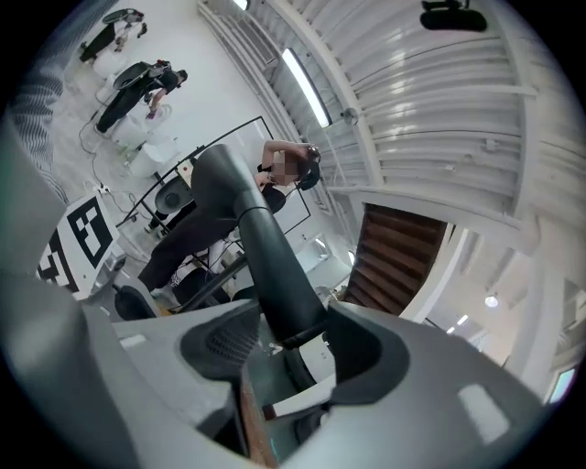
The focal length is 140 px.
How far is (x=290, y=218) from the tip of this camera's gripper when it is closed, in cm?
150.0

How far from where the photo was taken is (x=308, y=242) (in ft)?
12.089

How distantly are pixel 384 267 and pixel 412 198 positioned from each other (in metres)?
1.225

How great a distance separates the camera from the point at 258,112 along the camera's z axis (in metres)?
2.203

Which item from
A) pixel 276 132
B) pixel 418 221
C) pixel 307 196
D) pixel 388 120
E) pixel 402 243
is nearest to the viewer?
pixel 388 120

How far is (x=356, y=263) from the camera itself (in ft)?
8.538

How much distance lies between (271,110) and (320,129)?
1.137 meters

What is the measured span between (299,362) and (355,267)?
76.13 inches

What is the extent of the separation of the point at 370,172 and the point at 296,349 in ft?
8.503

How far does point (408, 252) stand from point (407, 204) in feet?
2.390

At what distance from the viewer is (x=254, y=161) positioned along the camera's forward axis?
115.1 cm

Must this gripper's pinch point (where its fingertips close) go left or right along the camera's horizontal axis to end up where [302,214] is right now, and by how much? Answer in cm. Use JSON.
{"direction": "right", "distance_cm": 10.7}

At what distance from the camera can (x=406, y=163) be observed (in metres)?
1.299

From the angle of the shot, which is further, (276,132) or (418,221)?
(276,132)

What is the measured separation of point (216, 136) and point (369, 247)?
3.503 m

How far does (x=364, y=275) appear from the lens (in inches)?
93.07

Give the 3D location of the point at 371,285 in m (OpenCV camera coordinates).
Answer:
(1.465, 0.981, 2.347)

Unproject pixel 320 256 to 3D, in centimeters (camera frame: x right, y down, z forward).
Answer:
(82.1, 70.9, 432.8)

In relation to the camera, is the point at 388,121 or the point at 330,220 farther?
the point at 330,220

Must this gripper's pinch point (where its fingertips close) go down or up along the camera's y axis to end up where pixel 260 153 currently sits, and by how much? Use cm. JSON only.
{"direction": "up", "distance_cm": 78.9}

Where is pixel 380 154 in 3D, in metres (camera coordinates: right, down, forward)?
(1.138, -1.050, 1.507)

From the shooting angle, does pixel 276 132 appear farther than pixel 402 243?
Yes

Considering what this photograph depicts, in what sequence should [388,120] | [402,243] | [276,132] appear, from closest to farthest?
[388,120] < [402,243] < [276,132]

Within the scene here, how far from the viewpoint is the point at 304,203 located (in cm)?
159.3

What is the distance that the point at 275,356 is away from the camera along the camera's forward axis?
1378mm

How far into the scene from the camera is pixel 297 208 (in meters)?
1.575

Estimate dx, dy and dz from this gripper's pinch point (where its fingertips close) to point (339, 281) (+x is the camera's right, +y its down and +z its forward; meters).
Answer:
(1.186, 1.203, 3.319)
